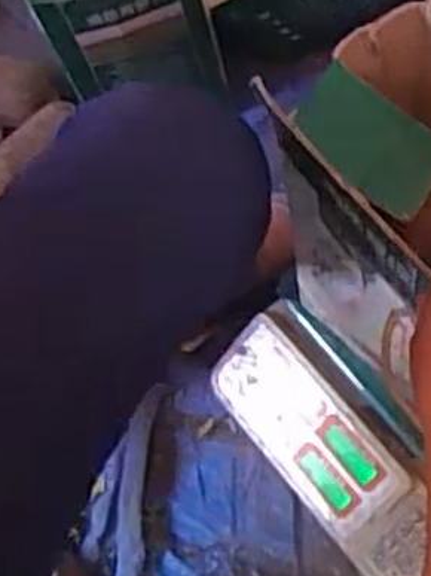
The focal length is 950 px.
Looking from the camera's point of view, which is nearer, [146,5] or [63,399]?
[63,399]

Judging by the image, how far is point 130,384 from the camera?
51.6 cm

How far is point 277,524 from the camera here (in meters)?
0.813

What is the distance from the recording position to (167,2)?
75.9cm

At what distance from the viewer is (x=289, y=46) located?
919mm

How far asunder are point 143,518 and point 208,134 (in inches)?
18.00

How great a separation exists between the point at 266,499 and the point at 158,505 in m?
0.091

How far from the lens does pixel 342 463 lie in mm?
770

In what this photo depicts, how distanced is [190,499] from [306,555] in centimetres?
10.8

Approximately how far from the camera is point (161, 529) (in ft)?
2.664

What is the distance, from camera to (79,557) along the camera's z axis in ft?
2.650

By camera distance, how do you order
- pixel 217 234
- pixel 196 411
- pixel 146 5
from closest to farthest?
pixel 217 234 < pixel 146 5 < pixel 196 411

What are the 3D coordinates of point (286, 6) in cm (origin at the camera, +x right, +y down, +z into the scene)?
(6.4, -25.7, 85.7)

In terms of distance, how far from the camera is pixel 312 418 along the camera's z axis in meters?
0.781

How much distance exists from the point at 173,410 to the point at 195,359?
49 millimetres

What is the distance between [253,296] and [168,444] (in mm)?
150

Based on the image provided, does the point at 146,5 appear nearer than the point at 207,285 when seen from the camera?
No

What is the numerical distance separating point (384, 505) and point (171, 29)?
426 mm

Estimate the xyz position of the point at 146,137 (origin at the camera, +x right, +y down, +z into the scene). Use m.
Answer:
(-0.032, -0.070, 0.444)

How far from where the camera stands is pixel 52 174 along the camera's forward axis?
45.3cm

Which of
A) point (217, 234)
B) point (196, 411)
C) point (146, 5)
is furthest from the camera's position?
point (196, 411)

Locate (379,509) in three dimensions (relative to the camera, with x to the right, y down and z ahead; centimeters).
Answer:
(13.1, 17.6, 75.9)
